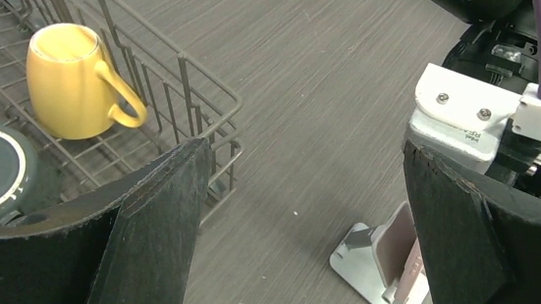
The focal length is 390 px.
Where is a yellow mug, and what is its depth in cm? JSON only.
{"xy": [75, 85], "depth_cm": 35.7}
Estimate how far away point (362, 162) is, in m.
0.52
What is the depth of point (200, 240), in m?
0.42
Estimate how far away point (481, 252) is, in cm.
8.2
